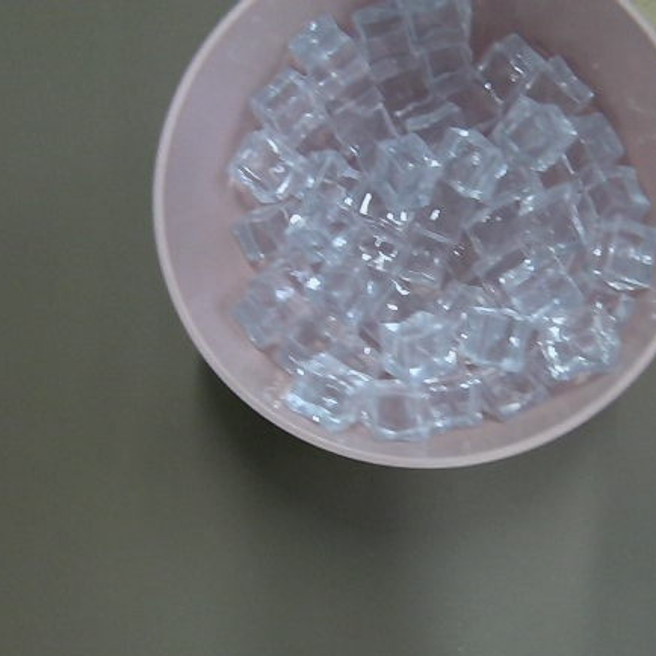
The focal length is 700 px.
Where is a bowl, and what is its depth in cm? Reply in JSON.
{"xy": [612, 49], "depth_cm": 27.1}
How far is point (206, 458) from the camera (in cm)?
34.9
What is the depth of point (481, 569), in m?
0.34
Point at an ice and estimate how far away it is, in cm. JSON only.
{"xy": [535, 135], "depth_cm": 28.9}
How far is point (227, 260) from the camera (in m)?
0.29
